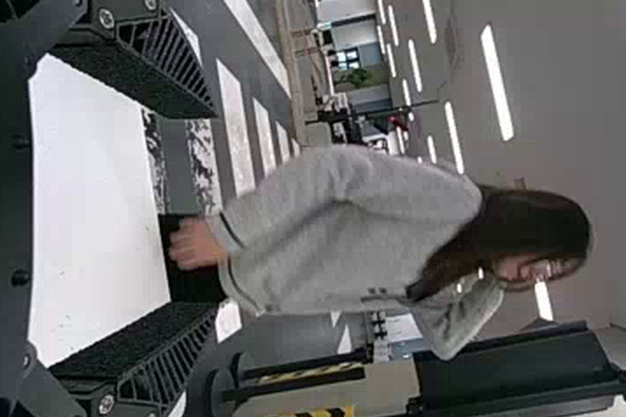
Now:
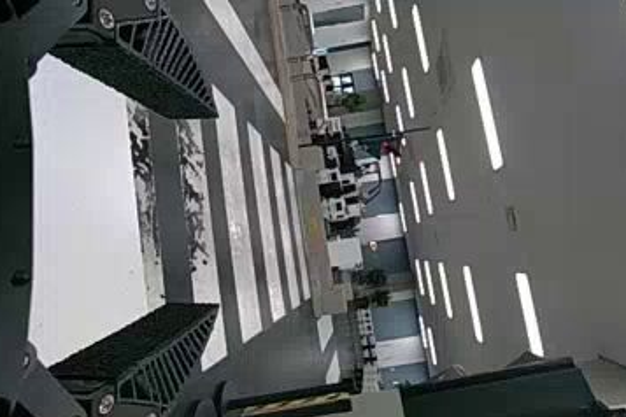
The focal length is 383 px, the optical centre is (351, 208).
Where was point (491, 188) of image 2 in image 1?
[501, 159]
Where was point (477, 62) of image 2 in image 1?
[487, 30]
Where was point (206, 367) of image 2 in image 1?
[221, 338]
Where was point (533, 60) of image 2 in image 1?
[546, 24]
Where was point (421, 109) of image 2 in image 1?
[429, 81]
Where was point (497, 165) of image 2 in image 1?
[507, 136]
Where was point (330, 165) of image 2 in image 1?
[337, 141]
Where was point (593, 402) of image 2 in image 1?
[607, 364]
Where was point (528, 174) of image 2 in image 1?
[540, 143]
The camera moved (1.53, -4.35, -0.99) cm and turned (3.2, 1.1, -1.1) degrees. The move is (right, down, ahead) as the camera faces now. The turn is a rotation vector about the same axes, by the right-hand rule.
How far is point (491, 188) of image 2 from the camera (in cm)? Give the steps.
Same point in image 1: (501, 159)
Lens distortion: small
With the camera's turn undone = (501, 159) rotated by (-3.2, -1.1, 1.1) degrees = (493, 184)
Disparity in y = 184 − 188 = -4 px, too small to triangulate
Estimated depth ≈ 458.6 cm
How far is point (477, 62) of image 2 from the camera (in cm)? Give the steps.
Same point in image 1: (487, 30)
Lens distortion: small
With the camera's turn undone = (487, 30) rotated by (-3.2, -1.1, 1.1) degrees = (479, 59)
Disparity in y = 59 − 62 = -3 px, too small to triangulate
Estimated depth ≈ 428.8 cm
